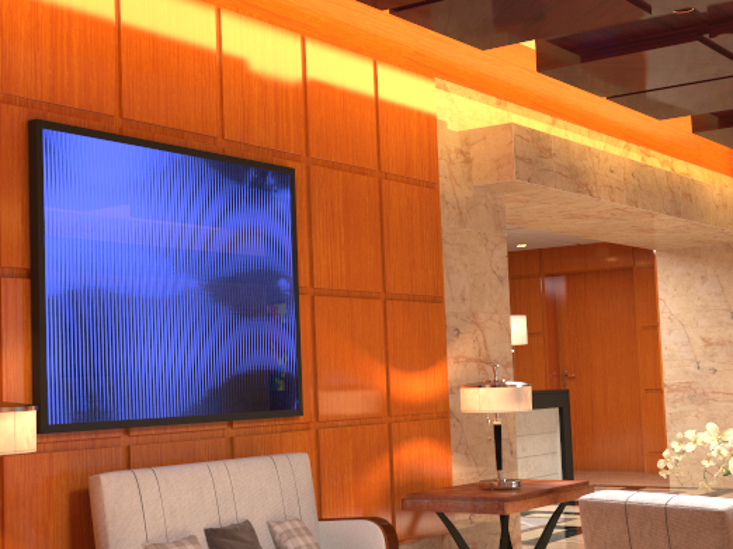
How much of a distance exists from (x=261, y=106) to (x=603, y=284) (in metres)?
10.7

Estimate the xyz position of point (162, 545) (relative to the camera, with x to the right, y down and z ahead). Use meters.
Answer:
(-0.94, 1.25, 5.68)

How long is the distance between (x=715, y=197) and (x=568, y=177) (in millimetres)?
3497

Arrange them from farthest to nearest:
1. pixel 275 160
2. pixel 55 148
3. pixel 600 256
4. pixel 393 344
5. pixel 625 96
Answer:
pixel 600 256 > pixel 625 96 > pixel 393 344 > pixel 275 160 > pixel 55 148

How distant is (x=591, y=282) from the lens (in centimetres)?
1719

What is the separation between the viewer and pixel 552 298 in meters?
17.4

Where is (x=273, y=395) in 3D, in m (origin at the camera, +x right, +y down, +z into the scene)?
(-0.53, 0.68, 6.99)

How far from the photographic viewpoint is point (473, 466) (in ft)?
29.6

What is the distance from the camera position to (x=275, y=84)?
7.33 m

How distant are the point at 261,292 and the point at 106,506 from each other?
1.79 m

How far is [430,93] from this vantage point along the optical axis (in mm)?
8842

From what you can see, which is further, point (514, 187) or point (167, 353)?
point (514, 187)

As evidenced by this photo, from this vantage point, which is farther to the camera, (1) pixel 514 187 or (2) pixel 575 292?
(2) pixel 575 292

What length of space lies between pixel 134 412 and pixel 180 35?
2.06 meters

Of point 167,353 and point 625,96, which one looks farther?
point 625,96

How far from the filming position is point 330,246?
7671 millimetres

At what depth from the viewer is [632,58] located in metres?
7.96

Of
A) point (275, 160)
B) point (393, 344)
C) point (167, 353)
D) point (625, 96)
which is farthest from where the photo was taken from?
point (625, 96)

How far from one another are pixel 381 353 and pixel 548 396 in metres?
5.90

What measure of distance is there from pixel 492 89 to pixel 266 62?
289 cm

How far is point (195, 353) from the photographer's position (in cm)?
647

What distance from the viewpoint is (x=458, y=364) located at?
8.96 m

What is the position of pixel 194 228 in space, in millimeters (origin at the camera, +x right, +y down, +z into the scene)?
(-912, -245, 6541)
